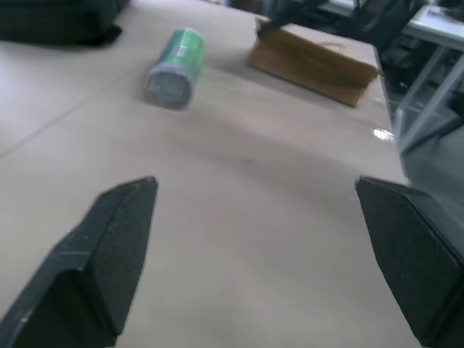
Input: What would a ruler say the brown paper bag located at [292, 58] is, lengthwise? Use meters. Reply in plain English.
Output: Along its longest axis, the brown paper bag located at [292, 58] measures 0.167 meters.
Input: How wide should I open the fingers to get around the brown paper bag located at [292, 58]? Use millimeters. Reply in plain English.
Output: The brown paper bag located at [292, 58] is approximately 57 millimeters in width.
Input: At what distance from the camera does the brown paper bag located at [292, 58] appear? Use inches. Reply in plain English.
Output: The distance between the lens and the brown paper bag located at [292, 58] is 15.8 inches.
